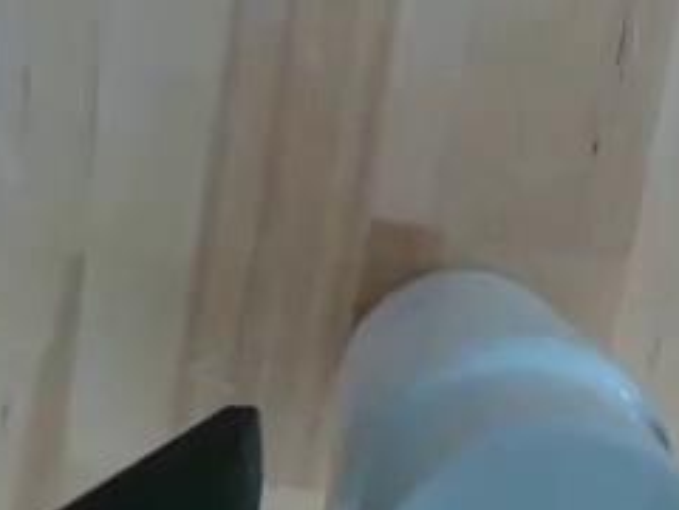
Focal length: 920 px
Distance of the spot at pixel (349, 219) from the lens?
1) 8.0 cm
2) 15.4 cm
2)
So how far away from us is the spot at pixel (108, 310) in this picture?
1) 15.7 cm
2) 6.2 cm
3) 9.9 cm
1)
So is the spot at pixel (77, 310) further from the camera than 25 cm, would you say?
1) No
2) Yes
1)
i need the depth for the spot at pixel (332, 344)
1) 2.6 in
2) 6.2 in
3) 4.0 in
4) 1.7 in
2)
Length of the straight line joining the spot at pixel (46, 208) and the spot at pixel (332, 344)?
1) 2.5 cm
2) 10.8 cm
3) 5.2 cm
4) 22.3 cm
3)
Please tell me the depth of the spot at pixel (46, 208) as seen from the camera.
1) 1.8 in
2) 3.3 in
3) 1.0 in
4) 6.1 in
4)
